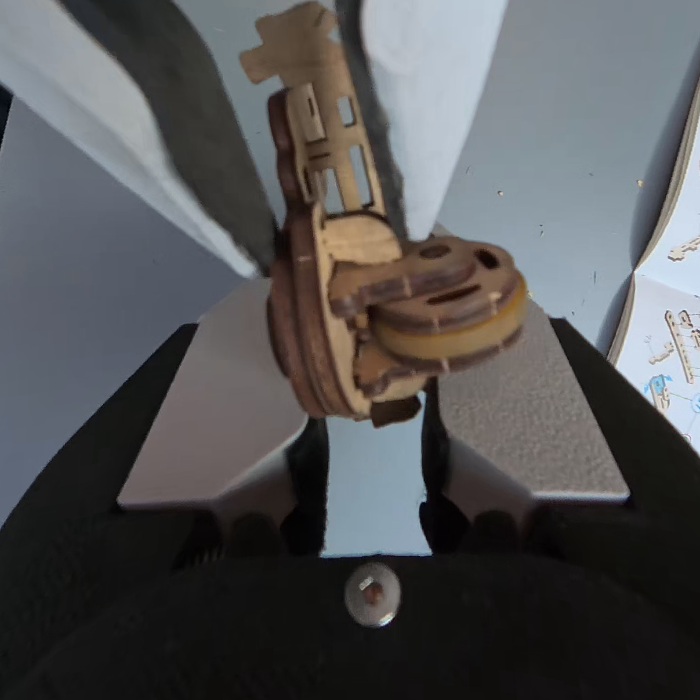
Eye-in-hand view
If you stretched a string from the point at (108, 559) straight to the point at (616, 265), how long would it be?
approx 8.6 inches
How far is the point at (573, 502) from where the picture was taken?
Somewhere near 2.6 inches.
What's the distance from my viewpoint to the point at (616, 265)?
That's 8.1 inches.
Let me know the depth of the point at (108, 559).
It's 2.5 inches away.
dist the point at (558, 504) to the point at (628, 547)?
That's roughly 0.3 inches.
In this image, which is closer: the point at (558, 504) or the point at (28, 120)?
The point at (558, 504).
